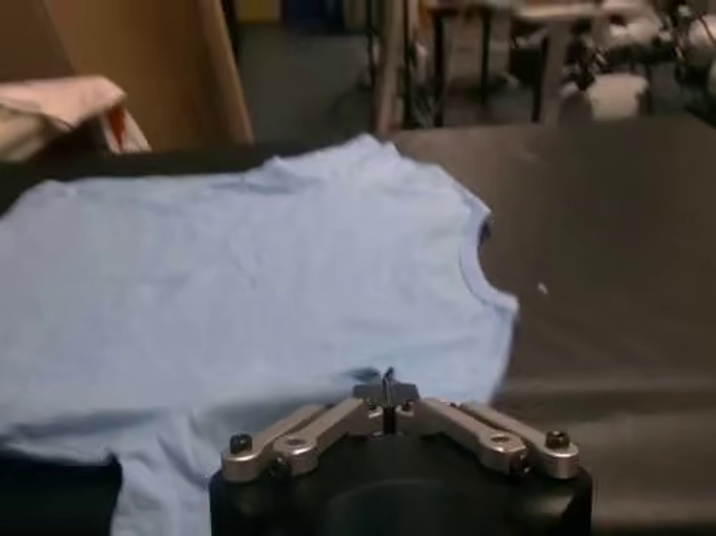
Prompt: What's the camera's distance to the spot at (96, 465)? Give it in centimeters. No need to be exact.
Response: About 30 centimeters

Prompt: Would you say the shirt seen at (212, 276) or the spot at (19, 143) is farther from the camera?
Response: The spot at (19, 143)

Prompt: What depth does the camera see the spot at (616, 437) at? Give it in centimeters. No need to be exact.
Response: About 29 centimeters

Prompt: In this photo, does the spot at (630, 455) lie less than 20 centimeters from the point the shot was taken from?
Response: No

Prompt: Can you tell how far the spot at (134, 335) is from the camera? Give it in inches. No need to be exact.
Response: About 16 inches

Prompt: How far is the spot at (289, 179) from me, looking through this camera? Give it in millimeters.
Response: About 661 millimeters

